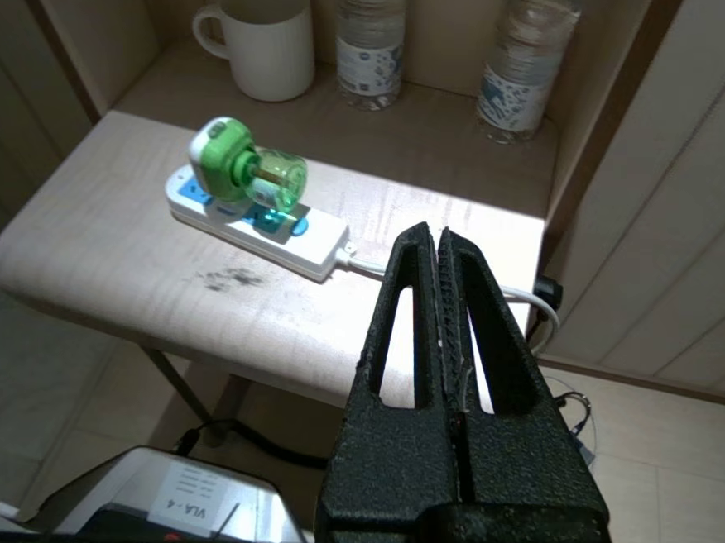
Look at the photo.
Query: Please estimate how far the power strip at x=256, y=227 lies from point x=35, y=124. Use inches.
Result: 22 in
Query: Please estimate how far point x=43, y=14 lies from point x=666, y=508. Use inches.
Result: 51 in
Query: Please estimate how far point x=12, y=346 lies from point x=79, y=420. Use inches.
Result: 9 in
